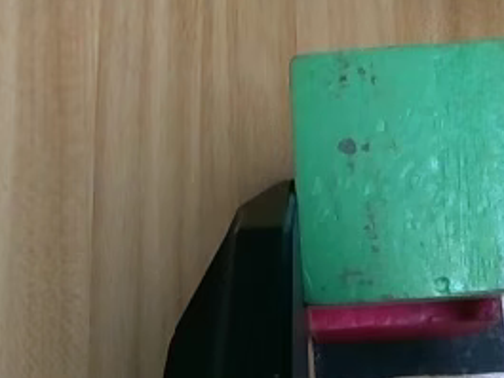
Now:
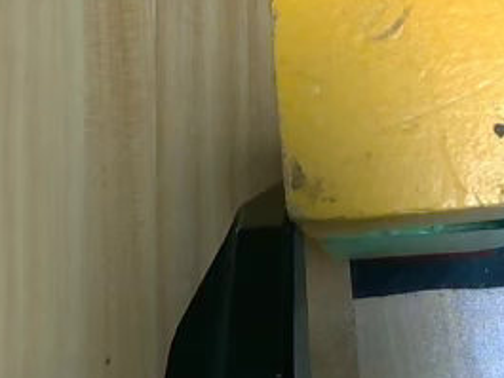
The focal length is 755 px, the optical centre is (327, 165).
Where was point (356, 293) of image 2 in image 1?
out of view
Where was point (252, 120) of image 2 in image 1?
[203, 180]
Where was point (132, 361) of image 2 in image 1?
out of view
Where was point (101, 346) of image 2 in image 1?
out of view
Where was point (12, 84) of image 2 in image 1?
out of view
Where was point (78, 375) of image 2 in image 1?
out of view
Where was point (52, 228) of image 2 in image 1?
out of view
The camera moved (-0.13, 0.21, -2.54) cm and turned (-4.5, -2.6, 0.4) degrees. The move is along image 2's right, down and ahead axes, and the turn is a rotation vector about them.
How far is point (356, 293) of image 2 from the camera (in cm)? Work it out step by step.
In image 1: out of view, so can't triangulate
Estimated depth ≈ 21.7 cm
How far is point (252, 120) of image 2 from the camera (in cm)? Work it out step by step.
In image 1: (203, 180)
Lens distortion: small
Without the rotation = (203, 180) rotated by (4.5, 2.6, -0.4) degrees = (238, 121)
Parallax in x = 238 - 252 = -14 px
Pixels from centre = 238 - 327 = -89 px
Depth = (focal length × move right - pixels from centre × move ahead) / parallax = (755 × (-0.13) - (-89) × (-2.54)) / (-14) = (-98.15 - 226.06) / (-14) = -324.21 / (-14) = 23.2 cm
